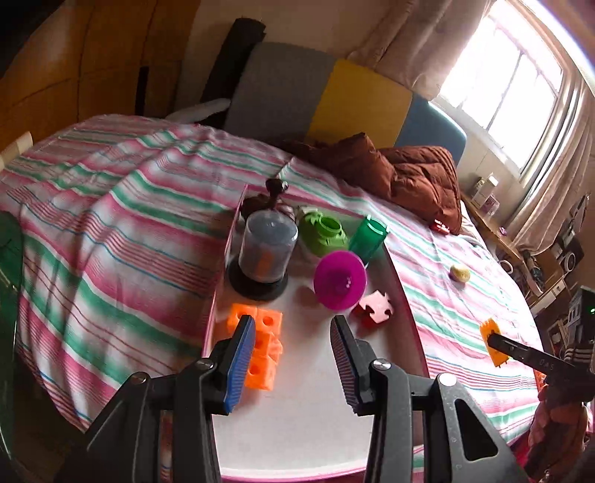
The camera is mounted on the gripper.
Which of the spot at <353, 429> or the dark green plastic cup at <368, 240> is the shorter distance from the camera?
The spot at <353, 429>.
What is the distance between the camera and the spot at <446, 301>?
0.306m.
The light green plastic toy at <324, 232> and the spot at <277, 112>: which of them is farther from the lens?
The spot at <277, 112>.
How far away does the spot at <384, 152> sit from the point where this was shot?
0.667m.
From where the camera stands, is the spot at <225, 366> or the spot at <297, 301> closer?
The spot at <225, 366>.
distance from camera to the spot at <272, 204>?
0.237m.
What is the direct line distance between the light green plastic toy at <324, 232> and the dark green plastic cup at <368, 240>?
0.055m.
